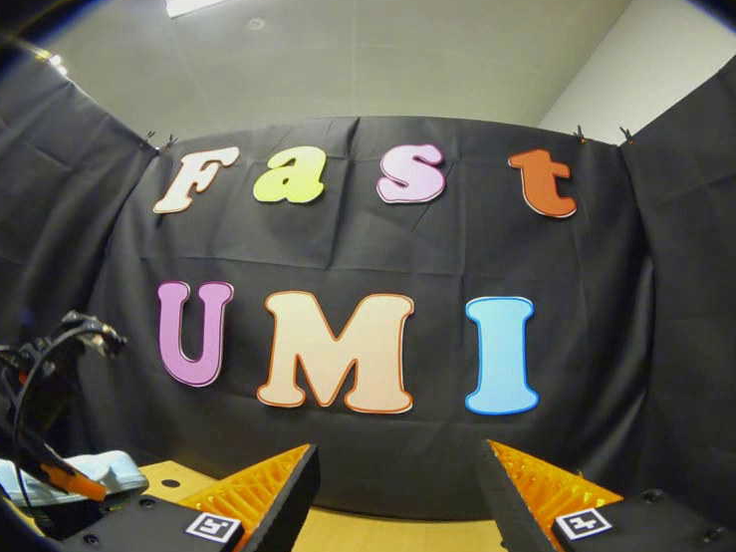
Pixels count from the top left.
**Please tell me the depth of the spot at (231,255) as seen from the camera. [centimetres]**
79.8 centimeters

**distance from camera to the spot at (249,146) in centimetres?**
99.3 centimeters

**Nearer to camera: the spot at (472,206), or the spot at (362,348)?**
the spot at (362,348)

**Are the camera and the spot at (209,204) separated by more than 200 centimeters? Answer yes or no.**
no

**The spot at (655,170) is how far from the camera in centimetres?**
64.2 centimeters

